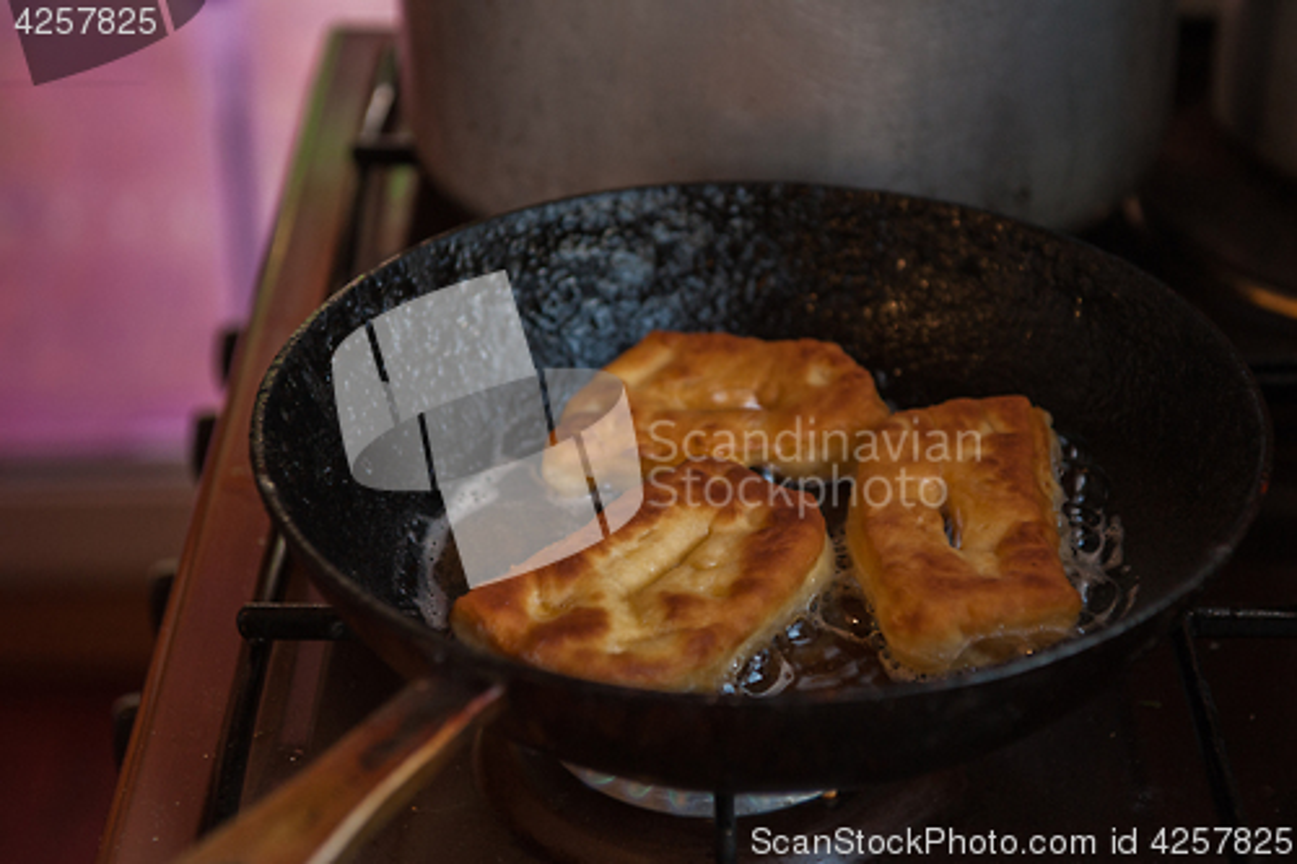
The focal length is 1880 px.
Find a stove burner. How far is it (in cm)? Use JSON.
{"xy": [683, 795], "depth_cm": 52.1}
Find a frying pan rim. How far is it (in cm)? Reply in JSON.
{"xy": [499, 665], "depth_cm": 44.5}
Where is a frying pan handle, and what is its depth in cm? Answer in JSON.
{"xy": [354, 779], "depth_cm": 42.8}
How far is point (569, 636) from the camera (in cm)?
51.4
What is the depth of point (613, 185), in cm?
70.2
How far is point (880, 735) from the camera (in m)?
0.448
